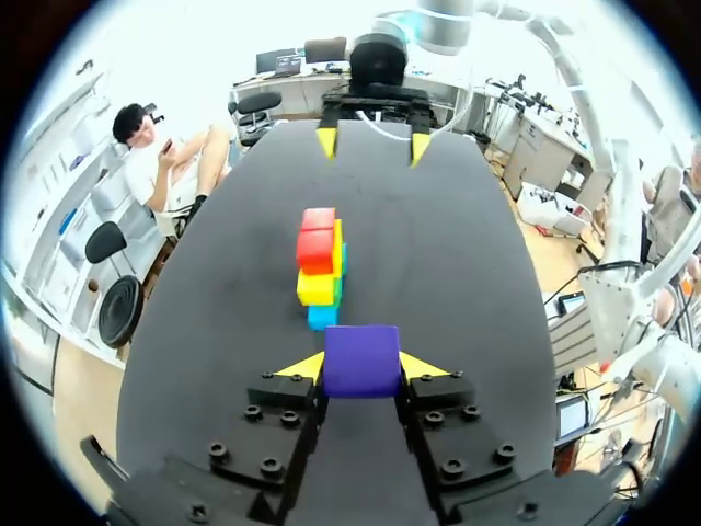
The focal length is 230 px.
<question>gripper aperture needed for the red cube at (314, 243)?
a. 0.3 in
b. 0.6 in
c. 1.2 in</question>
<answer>c. 1.2 in</answer>
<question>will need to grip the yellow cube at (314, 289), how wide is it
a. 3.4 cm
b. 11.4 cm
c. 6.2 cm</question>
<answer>a. 3.4 cm</answer>
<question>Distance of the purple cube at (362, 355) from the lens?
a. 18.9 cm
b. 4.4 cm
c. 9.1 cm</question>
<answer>c. 9.1 cm</answer>
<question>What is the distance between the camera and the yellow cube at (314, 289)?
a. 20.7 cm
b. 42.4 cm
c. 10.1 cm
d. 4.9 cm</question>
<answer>a. 20.7 cm</answer>
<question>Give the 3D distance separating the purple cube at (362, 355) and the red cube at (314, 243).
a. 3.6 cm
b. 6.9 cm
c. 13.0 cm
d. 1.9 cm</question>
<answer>c. 13.0 cm</answer>
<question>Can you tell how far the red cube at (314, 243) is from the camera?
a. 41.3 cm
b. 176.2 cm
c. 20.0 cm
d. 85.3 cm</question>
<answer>c. 20.0 cm</answer>
